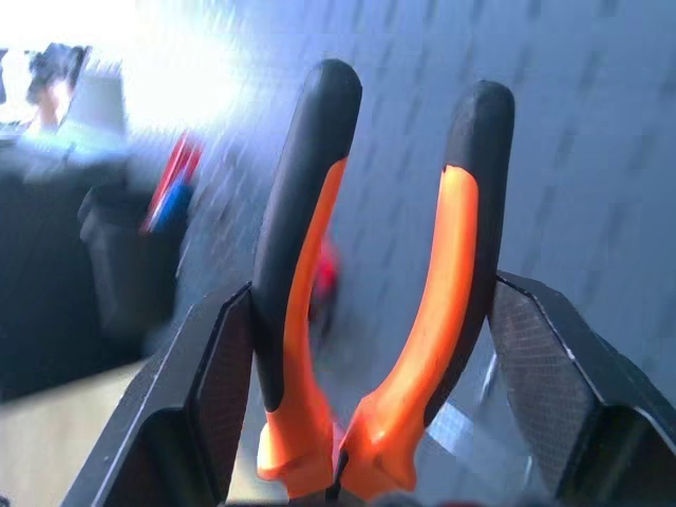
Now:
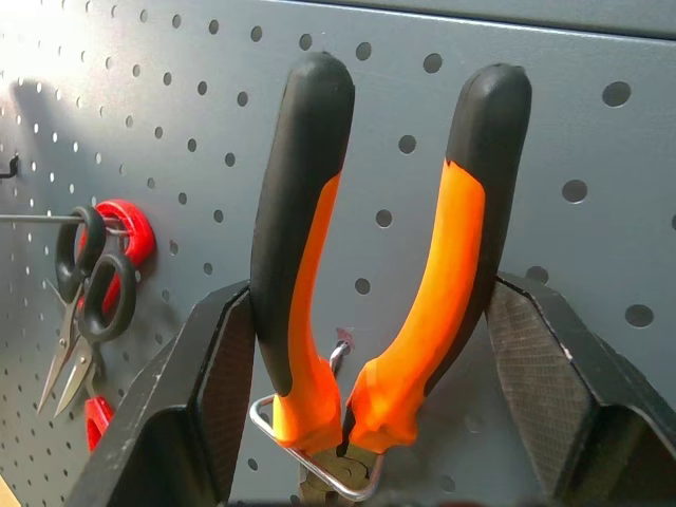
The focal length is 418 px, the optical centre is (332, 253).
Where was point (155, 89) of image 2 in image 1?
hidden
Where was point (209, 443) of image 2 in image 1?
on the gripper
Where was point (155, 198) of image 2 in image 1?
hidden
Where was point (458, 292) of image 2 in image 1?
moved
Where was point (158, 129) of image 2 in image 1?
hidden
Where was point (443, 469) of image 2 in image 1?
hidden
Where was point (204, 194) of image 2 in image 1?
[354, 251]
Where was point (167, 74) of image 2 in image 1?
hidden
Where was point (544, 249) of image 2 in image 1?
[633, 310]
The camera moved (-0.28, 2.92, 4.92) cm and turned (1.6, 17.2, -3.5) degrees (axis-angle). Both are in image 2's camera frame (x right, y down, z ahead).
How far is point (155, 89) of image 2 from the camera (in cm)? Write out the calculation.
In image 1: hidden, so can't triangulate
Estimated depth ≈ 19.1 cm
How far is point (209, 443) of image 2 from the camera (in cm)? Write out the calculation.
In image 1: it moves with the camera, so can't triangulate
Estimated depth ≈ 6.4 cm
